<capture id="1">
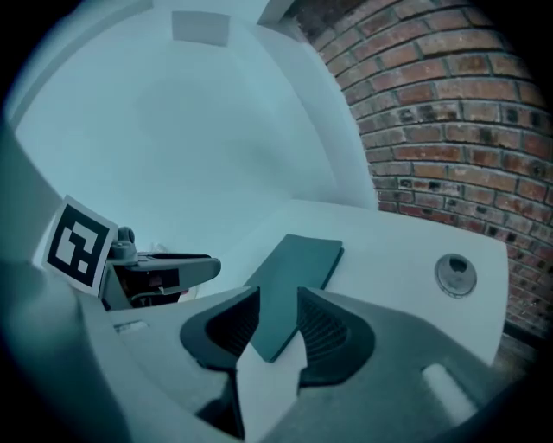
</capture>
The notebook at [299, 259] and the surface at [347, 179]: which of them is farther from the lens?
the surface at [347, 179]
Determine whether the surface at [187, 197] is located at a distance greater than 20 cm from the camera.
yes
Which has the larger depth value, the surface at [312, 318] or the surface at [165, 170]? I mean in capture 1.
the surface at [165, 170]
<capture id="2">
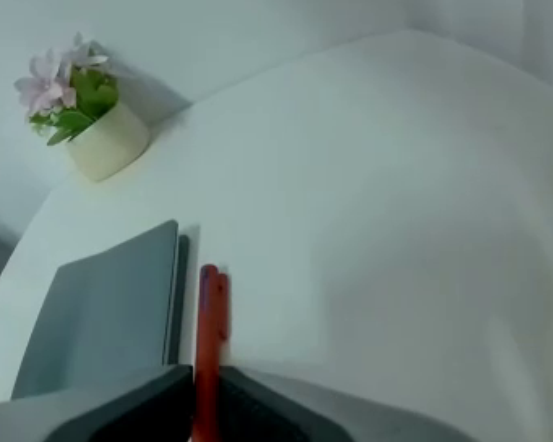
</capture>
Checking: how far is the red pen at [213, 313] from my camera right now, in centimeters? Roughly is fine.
around 12 cm
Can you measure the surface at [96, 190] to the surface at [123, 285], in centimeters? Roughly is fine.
around 25 cm
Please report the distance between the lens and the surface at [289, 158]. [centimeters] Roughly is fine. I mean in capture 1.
around 49 cm
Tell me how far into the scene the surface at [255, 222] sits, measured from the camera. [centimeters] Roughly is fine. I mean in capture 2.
around 16 cm
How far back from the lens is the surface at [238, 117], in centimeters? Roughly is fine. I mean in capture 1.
around 38 cm
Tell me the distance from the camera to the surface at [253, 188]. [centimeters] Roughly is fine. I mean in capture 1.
around 46 cm
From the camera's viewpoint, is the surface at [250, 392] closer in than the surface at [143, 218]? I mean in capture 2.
yes
